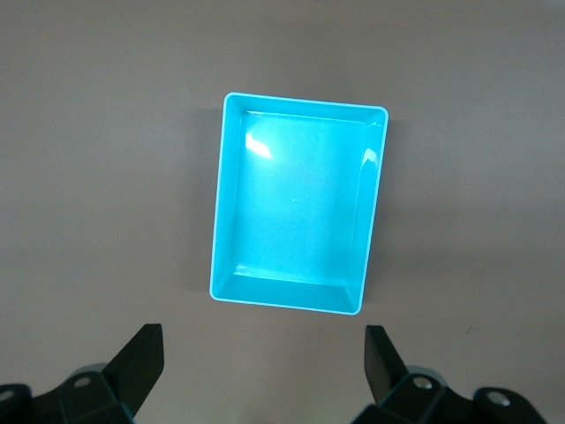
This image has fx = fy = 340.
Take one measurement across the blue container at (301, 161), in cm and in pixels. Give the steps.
True span ≈ 24.4 cm
Edges: (217, 196), (374, 211)
Apparent span = √((374 - 217)² + (211 - 196)²) = 158 px
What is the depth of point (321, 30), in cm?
57.5
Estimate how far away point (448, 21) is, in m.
0.569
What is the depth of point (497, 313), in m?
0.641
